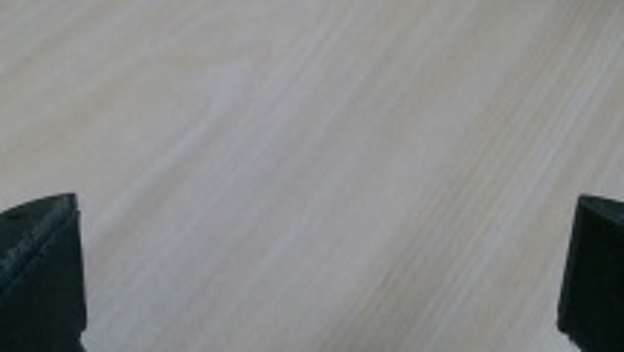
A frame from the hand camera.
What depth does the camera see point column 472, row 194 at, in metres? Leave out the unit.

0.18

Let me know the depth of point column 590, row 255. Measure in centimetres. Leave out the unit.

9

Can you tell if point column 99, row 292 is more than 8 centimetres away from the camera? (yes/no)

yes

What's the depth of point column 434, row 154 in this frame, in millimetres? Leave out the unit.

188

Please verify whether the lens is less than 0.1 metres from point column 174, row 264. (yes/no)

no

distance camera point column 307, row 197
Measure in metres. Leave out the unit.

0.18

